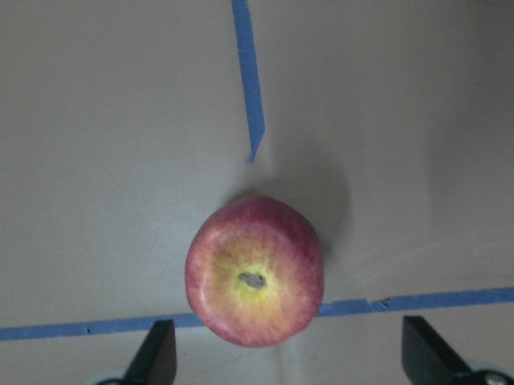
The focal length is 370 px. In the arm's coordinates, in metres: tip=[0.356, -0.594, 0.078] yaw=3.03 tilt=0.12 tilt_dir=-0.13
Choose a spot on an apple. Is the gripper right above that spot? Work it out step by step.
Apple: pixel (254, 262)
Where the gripper would land: (287, 314)
Error right in the image ≈ -0.015 m
Error up in the image ≈ 0.024 m
Image right, in the arm's axes = (cos(yaw), sin(yaw)) = (cos(3.03), sin(3.03)) = (-0.994, 0.111)
Image up, in the arm's axes = (-sin(yaw), cos(yaw)) = (-0.111, -0.994)
Move = error right · image right + error up · image up = -0.015 · (-0.994, 0.111) + 0.024 · (-0.111, -0.994) = (0.012, -0.026) m
New position = tip + move = (0.356, -0.594) + (0.012, -0.026) = (0.368, -0.620) m
Length of the move = √(0.012² + (-0.026)²) = 0.029 m
Lined up (within 0.02 m)? 0.029 ≥ 0.02, so no
